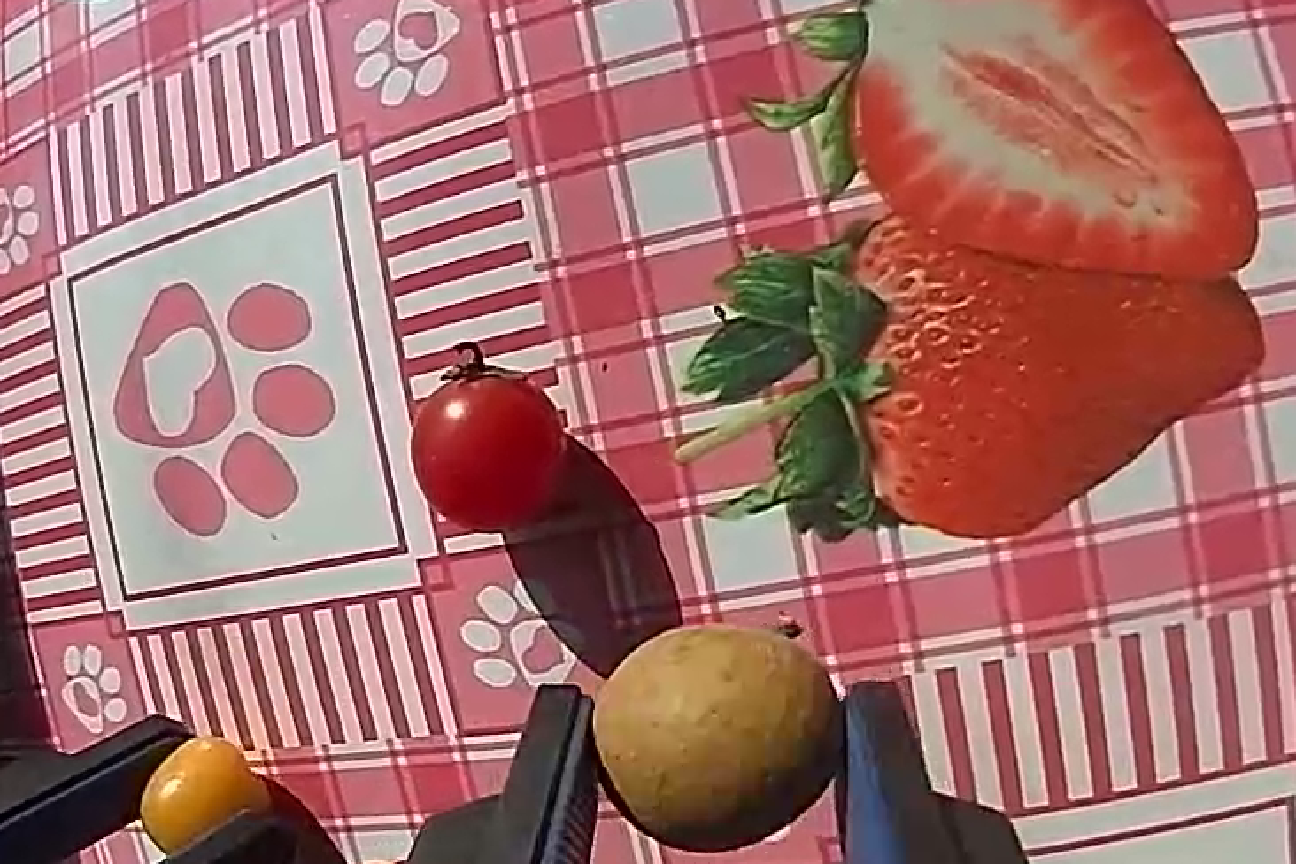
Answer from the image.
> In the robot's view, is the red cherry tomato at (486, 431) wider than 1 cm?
Yep
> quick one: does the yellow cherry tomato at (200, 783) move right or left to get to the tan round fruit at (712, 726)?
Right
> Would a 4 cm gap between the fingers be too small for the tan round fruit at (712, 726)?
Nope
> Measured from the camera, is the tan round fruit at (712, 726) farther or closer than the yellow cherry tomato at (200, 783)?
Closer
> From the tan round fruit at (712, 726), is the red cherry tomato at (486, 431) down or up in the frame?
Up
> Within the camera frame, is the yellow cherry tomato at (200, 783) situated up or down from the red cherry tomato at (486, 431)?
Down
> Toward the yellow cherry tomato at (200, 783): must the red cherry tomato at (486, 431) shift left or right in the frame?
Left
